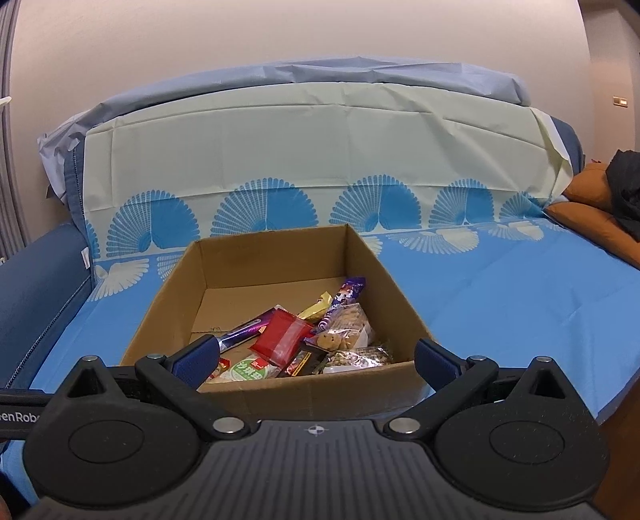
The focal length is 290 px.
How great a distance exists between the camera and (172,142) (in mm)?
639

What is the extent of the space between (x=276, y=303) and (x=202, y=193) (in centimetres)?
37.3

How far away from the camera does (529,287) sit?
50.4 cm

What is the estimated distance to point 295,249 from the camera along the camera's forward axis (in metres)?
0.520

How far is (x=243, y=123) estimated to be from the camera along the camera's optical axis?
0.666m

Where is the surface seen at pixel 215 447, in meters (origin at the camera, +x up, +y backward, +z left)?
(-0.035, -0.049, 0.020)

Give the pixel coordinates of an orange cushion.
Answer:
(592,224)

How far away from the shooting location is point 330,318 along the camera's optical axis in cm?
37.9

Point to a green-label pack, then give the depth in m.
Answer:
[248,370], 0.315 m

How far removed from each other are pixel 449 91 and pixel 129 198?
973mm

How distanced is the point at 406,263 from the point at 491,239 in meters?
0.309

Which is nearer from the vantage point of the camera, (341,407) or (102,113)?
(341,407)

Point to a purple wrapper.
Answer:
(344,298)

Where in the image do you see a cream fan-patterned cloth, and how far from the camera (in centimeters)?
(312,160), 72.0 centimeters

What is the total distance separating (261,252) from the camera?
51.5 centimetres

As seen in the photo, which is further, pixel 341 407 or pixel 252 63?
pixel 252 63

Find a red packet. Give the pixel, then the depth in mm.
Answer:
[282, 338], 372 mm

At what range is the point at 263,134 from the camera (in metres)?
0.682

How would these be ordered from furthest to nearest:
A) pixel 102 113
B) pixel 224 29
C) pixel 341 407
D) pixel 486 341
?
pixel 224 29 > pixel 102 113 > pixel 486 341 > pixel 341 407

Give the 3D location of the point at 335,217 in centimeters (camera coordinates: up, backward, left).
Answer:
(12.7, -76.5, -5.1)

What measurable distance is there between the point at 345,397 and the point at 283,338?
0.534ft

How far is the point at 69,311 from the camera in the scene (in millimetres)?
494
